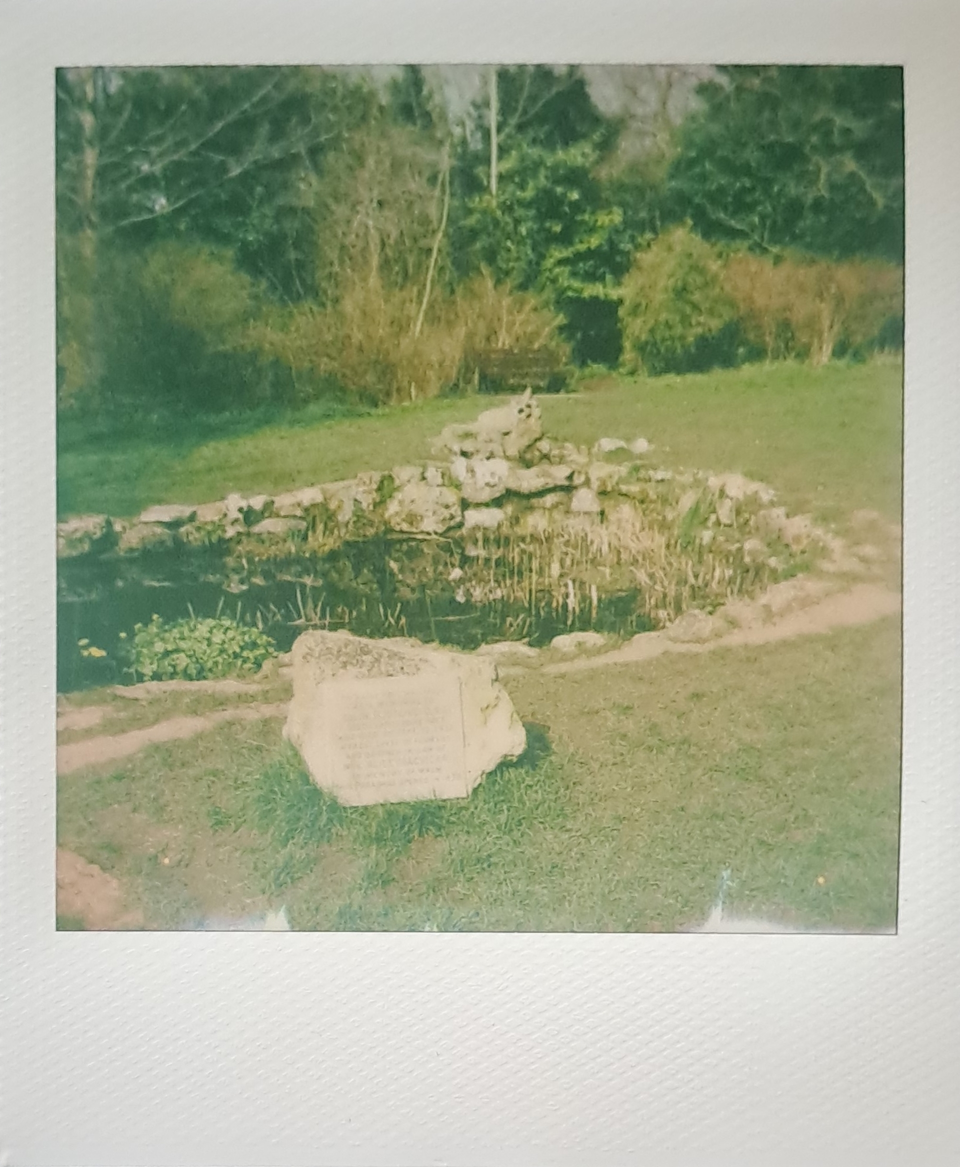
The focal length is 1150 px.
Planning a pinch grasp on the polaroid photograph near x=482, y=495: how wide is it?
I'd say 79 mm.
